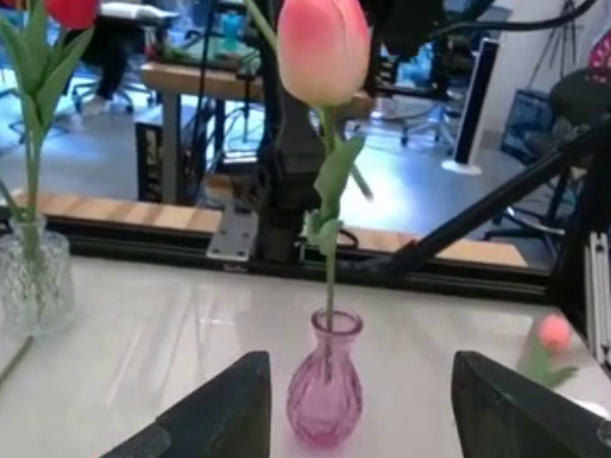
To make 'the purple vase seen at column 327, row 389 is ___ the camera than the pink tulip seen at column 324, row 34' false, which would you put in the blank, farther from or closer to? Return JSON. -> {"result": "closer to"}
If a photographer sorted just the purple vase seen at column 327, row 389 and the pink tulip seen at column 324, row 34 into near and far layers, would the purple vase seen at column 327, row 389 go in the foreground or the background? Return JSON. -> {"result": "the background"}
